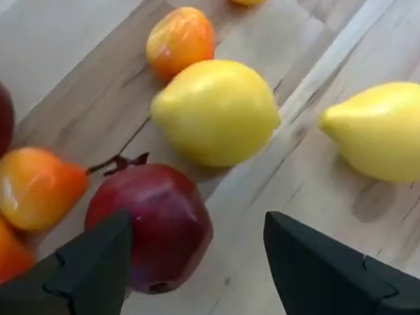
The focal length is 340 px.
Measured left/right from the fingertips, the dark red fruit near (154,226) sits 0.014 m left.
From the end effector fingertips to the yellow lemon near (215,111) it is 0.045 m.
